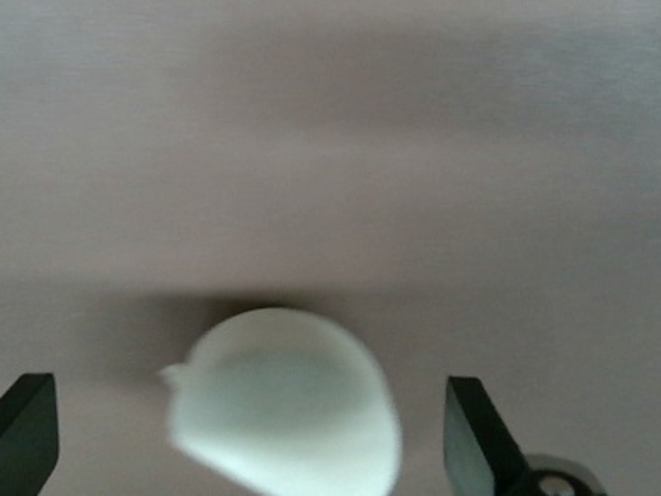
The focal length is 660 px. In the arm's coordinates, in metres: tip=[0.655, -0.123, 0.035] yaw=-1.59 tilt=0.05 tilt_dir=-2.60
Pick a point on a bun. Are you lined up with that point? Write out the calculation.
Bun: pixel (288, 415)
Going straight down, the gripper lands at: (251, 401)
Offset right in the picture ≈ 0.009 m
Offset up in the picture ≈ -0.004 m
Picture right, in the arm's axes = (cos(yaw), sin(yaw)) = (cos(-1.59), sin(-1.59)) = (-0.019, -1.000)
Picture up, in the arm's axes = (-sin(yaw), cos(yaw)) = (1.000, -0.019)
Move = offset right * picture right + offset up * picture up = 0.009 * (-0.019, -1.000) + (-0.004) * (1.000, -0.019) = (-0.004, -0.009) m
New position = tip + move = (0.655, -0.123) + (-0.004, -0.009) = (0.651, -0.132) m
Length of the move = sqrt((-0.004)^2 + (-0.009)^2) = 0.010 m
Lined up (within 0.02 m)? 0.010 < 0.02, so yes
